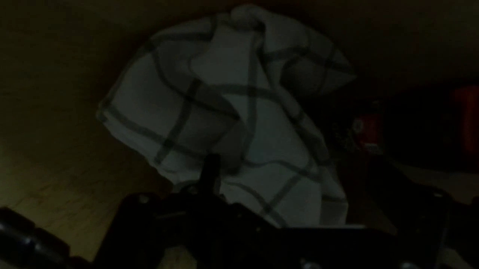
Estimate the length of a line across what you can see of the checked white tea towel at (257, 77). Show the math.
Actual size ≈ 8.3 cm
Edge pixels: (221, 165), (283, 16)
Apparent size = √((283 − 221)² + (165 − 16)²) = 161 px
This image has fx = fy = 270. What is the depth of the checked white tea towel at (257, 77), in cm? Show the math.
Distance from the camera = focal length × actual size ÷ apparent size = 270 × 8.3 ÷ 161 = 13.9 cm
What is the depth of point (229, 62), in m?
0.128
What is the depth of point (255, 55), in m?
0.129
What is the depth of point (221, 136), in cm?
15.3
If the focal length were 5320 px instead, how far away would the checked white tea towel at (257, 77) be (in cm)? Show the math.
Distance from the camera = focal length × actual size ÷ apparent size = 5320 × 8.3 ÷ 161 = 274.3 cm
